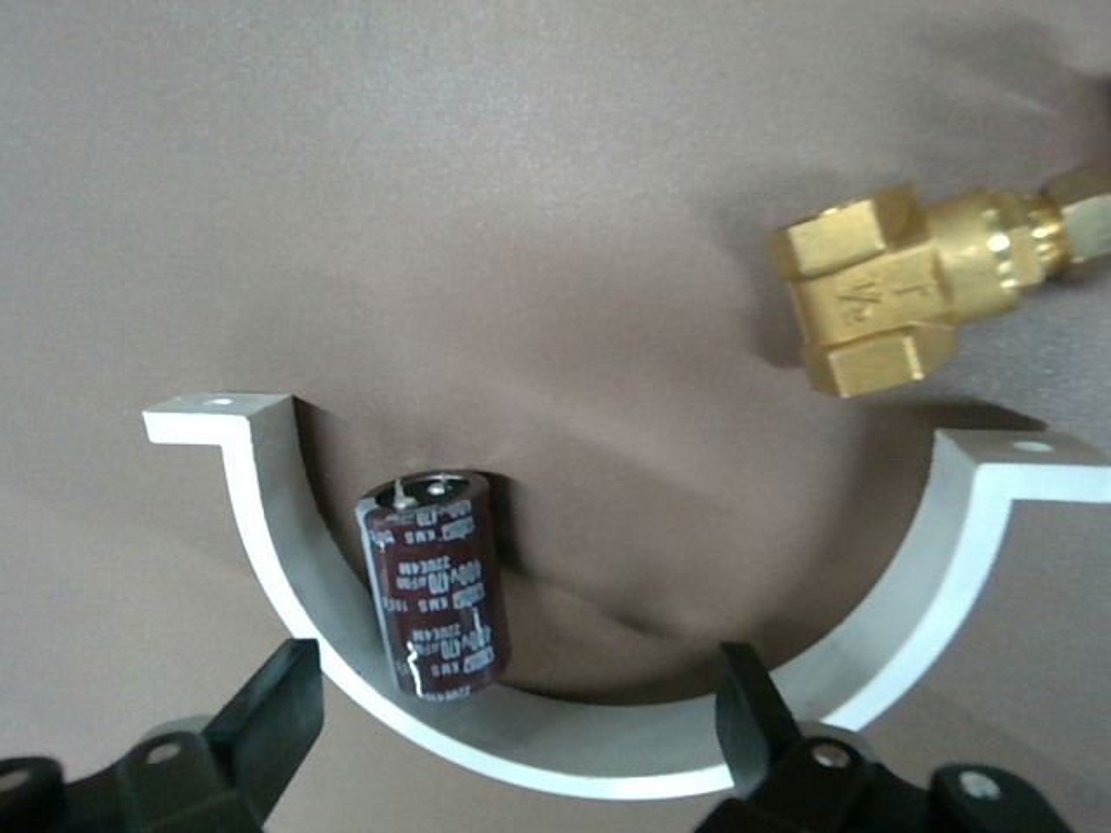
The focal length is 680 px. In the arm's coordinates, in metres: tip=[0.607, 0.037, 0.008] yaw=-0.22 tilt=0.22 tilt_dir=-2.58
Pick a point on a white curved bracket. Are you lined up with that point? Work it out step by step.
White curved bracket: pixel (523, 738)
Spot straight below the gripper: (530, 647)
Gap right in the image ~ 0.001 m
Gap up in the image ~ -0.016 m
Image right, in the arm's axes = (cos(yaw), sin(yaw)) = (cos(-0.22), sin(-0.22)) = (0.976, -0.218)
Image up, in the arm's axes = (-sin(yaw), cos(yaw)) = (0.218, 0.976)
Move = gap right * image right + gap up * image up = 0.001 * (0.976, -0.218) + (-0.016) * (0.218, 0.976) = (-0.003, -0.016) m
Target = tip + move = (0.607, 0.037) + (-0.003, -0.016) = (0.604, 0.021) m
Length of the move = sqrt((-0.003)**2 + (-0.016)**2) = 0.016 m
Lined up (within 0.02 m)? 0.016 < 0.02, so yes
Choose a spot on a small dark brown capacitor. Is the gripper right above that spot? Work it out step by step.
Small dark brown capacitor: pixel (426, 524)
Spot straight below the gripper: (530, 647)
Gap right in the image ~ -0.015 m
Gap up in the image ~ 0.046 m
Image right, in the arm's axes = (cos(yaw), sin(yaw)) = (cos(-0.22), sin(-0.22)) = (0.976, -0.218)
Image up, in the arm's axes = (-sin(yaw), cos(yaw)) = (0.218, 0.976)
Move = gap right * image right + gap up * image up = -0.015 * (0.976, -0.218) + 0.046 * (0.218, 0.976) = (-0.005, 0.048) m
Target = tip + move = (0.607, 0.037) + (-0.005, 0.048) = (0.602, 0.085) m
Length of the move = sqrt((-0.005)**2 + 0.048**2) = 0.048 m
Lined up (within 0.02 m)? 0.048 >= 0.02, so no
